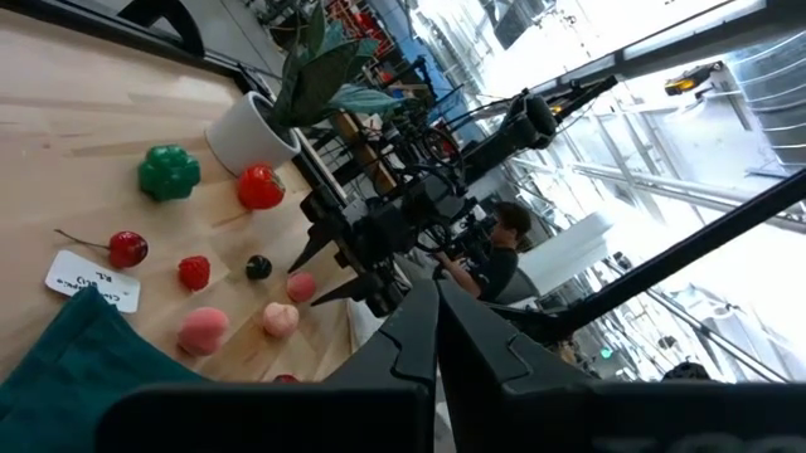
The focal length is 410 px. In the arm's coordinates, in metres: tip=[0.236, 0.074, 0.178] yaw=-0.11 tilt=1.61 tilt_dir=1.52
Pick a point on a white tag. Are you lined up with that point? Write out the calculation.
White tag: pixel (73, 272)
Spot straight below the gripper: below the image
Error right in the image ~ -0.088 m
Error up in the image ~ 0.128 m
Image right, in the arm's axes = (cos(yaw), sin(yaw)) = (cos(-0.11), sin(-0.11)) = (0.994, -0.110)
Image up, in the arm's axes = (-sin(yaw), cos(yaw)) = (0.110, 0.994)
Move = error right * image right + error up * image up = -0.088 * (0.994, -0.110) + 0.128 * (0.110, 0.994) = (-0.073, 0.137) m
Target = tip + move = (0.236, 0.074) + (-0.073, 0.137) = (0.163, 0.211) m
Distance to move = sqrt((-0.073)**2 + 0.137**2) = 0.155 m
Lined up (within 0.02 m)? 0.155 >= 0.02, so no
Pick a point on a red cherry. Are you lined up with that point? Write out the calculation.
Red cherry: pixel (127, 247)
Spot straight below the gripper: below the image
Error right in the image ~ -0.084 m
Error up in the image ~ 0.160 m
Image right, in the arm's axes = (cos(yaw), sin(yaw)) = (cos(-0.11), sin(-0.11)) = (0.994, -0.110)
Image up, in the arm's axes = (-sin(yaw), cos(yaw)) = (0.110, 0.994)
Move = error right * image right + error up * image up = -0.084 * (0.994, -0.110) + 0.160 * (0.110, 0.994) = (-0.066, 0.168) m
Target = tip + move = (0.236, 0.074) + (-0.066, 0.168) = (0.170, 0.242) m
Distance to move = sqrt((-0.066)**2 + 0.168**2) = 0.180 m
Lined up (within 0.02 m)? 0.180 >= 0.02, so no
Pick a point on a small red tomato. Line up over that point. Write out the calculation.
Small red tomato: pixel (194, 266)
Spot straight below the gripper: below the image
Error right in the image ~ -0.048 m
Error up in the image ~ 0.201 m
Image right, in the arm's axes = (cos(yaw), sin(yaw)) = (cos(-0.11), sin(-0.11)) = (0.994, -0.110)
Image up, in the arm's axes = (-sin(yaw), cos(yaw)) = (0.110, 0.994)
Move = error right * image right + error up * image up = -0.048 * (0.994, -0.110) + 0.201 * (0.110, 0.994) = (-0.026, 0.205) m
Target = tip + move = (0.236, 0.074) + (-0.026, 0.205) = (0.210, 0.279) m
Distance to move = sqrt((-0.026)**2 + 0.205**2) = 0.207 m
Lined up to begin with (within 0.02 m)? 0.207 >= 0.02, so no
